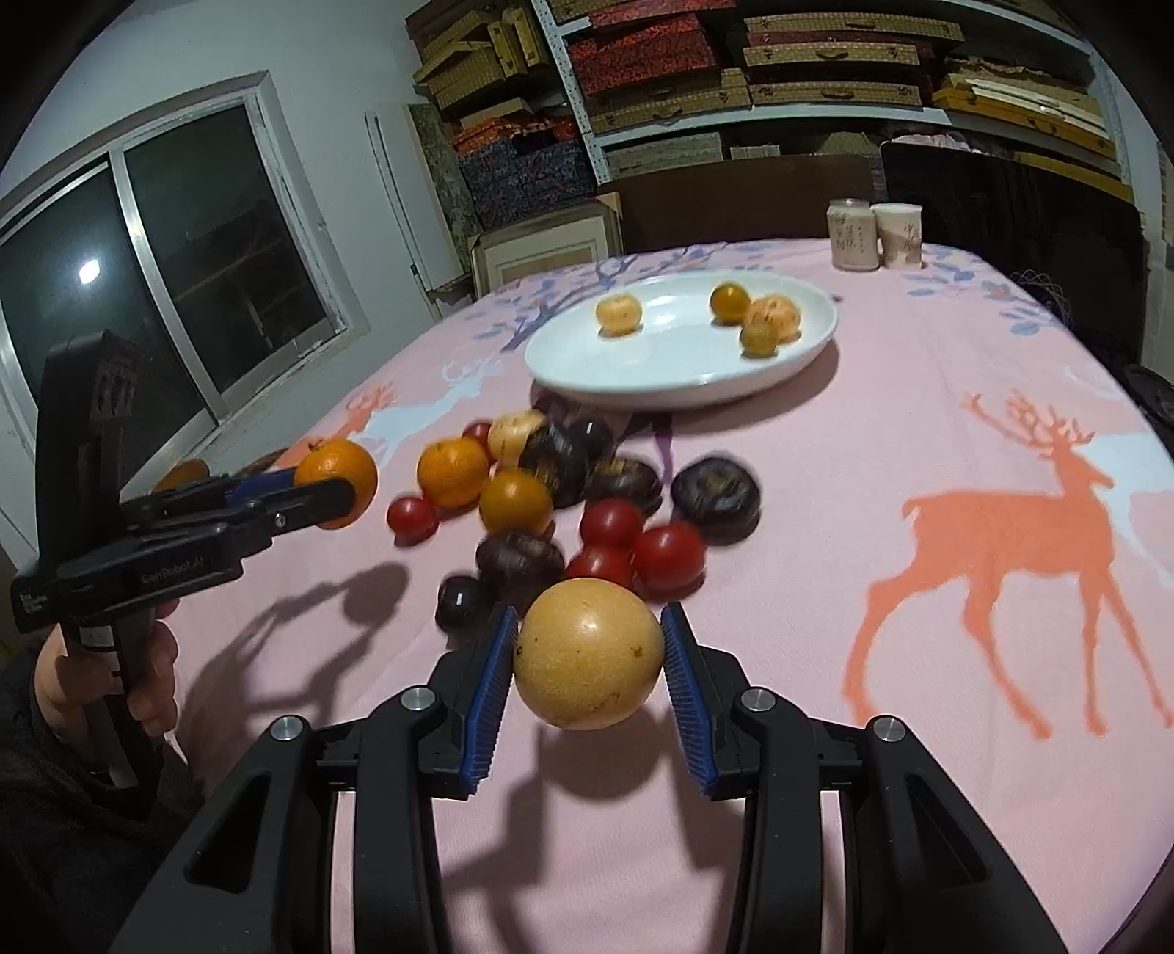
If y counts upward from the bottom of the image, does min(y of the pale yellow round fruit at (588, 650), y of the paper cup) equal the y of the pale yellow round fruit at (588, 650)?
yes
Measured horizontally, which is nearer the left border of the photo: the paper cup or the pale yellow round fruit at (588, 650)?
the pale yellow round fruit
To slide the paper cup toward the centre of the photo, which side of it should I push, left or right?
right
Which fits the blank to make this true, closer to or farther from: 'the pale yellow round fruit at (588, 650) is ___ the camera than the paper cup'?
closer to
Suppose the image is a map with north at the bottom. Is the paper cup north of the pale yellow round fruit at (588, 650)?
no
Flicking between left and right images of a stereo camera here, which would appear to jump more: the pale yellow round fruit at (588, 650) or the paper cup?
the pale yellow round fruit
